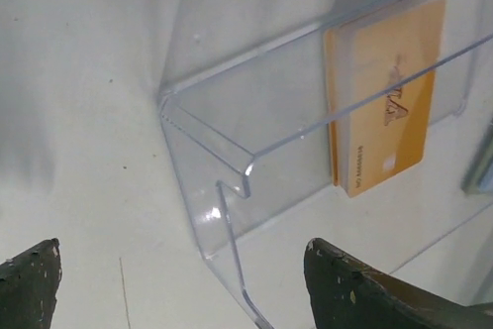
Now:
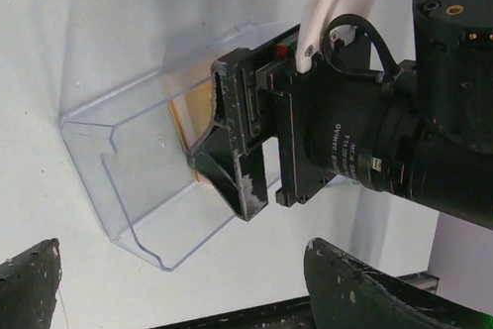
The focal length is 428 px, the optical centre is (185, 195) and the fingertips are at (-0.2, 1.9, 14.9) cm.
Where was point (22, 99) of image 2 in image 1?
[108, 59]
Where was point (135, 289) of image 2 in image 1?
[221, 311]
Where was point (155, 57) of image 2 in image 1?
out of view
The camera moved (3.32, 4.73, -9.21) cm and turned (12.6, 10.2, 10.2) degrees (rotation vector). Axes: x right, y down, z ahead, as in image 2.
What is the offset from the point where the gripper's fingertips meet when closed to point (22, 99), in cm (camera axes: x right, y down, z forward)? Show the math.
Match in image 1: (108, 59)
Lens distortion: small
Without the rotation = (108, 59) rotated by (-12.6, -10.2, -10.2) degrees = (16, 175)
Parallax in y = 175 − 99 = 76 px
Pixels from centre = 175 − 195 = -20 px
Depth = (focal length × move down − pixels from centre × move ahead) / parallax = (428 × 4.73 − (-20) × (-9.21)) / 76 = (2024.44 − 184.2) / 76 = 1840.24 / 76 = 24.2 cm
Right of the camera = (x − centre x) × depth / focal length = (22 − 185) × 24.2 / 428 = -9.2 cm
Down from the camera = (y − centre y) × depth / focal length = (99 − 195) × 24.2 / 428 = -5.4 cm
From the fingertips = (right, down, depth) − fingertips = (-9.2, -5.4, 24.2) − (-0.2, 1.9, 14.9) = (-9.0, -7.3, 9.3) cm
Would closing now pinch that exact spot? no
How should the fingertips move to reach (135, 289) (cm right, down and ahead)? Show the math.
Match in image 1: (221, 311)
Lens distortion: small
Without the rotation = (221, 311) rotated by (-12.6, -10.2, -10.2) degrees = (175, 417)
Parallax in y = 417 − 289 = 128 px
Pixels from centre = 417 − 195 = 222 px
Depth = (focal length × move down − pixels from centre × move ahead) / parallax = (428 × 4.73 − 222 × (-9.21)) / 128 = (2024.44 − (-2044.62)) / 128 = 4069.06 / 128 = 31.8 cm
Right of the camera = (x − centre x) × depth / focal length = (135 − 185) × 31.8 / 428 = -3.7 cm
Down from the camera = (y − centre y) × depth / focal length = (289 − 195) × 31.8 / 428 = 7.0 cm
From the fingertips = (right, down, depth) − fingertips = (-3.7, 7.0, 31.8) − (-0.2, 1.9, 14.9) = (-3.5, 5.1, 16.9) cm
Would closing now pinch that exact spot? no
